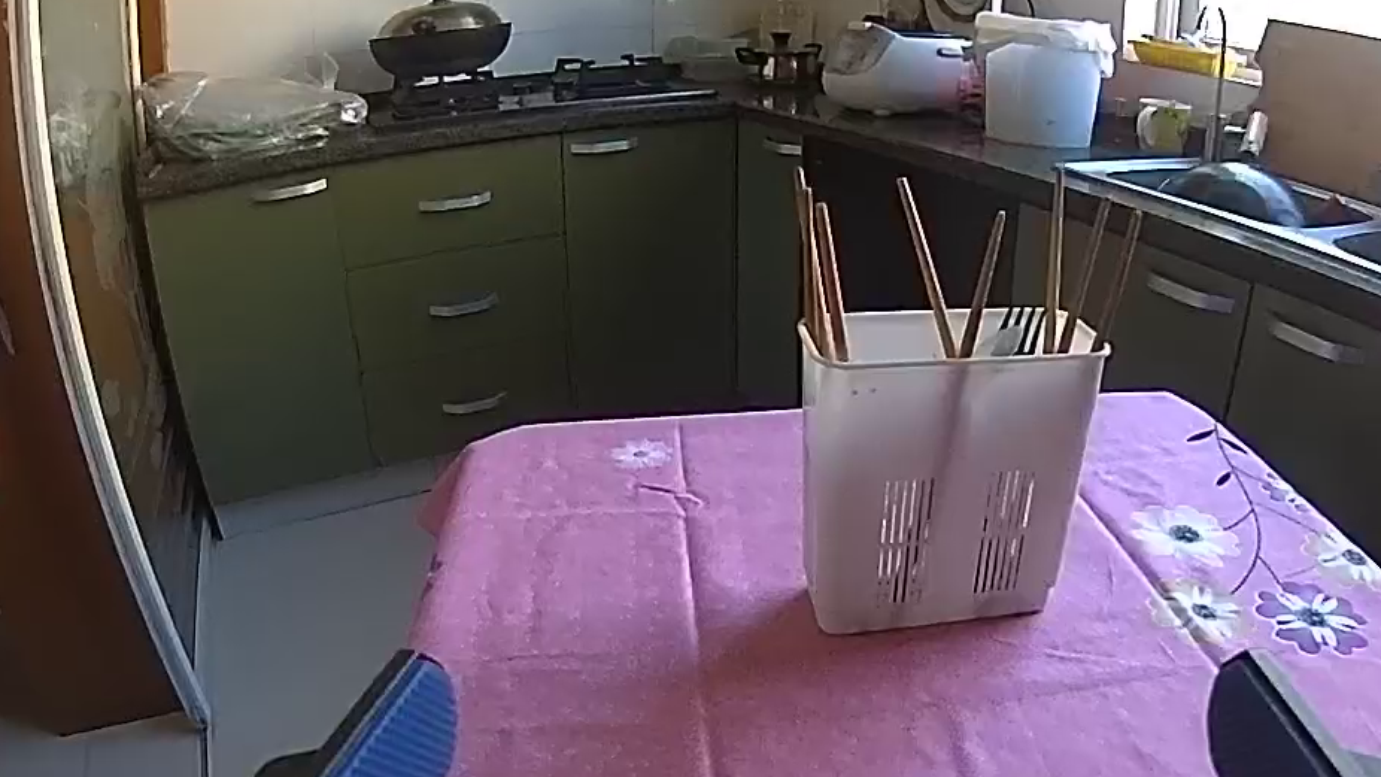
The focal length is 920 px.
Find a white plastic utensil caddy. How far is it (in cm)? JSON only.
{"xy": [941, 470], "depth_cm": 43.3}
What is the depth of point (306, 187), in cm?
149.5
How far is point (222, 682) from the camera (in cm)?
129.6
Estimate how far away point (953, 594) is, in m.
0.473
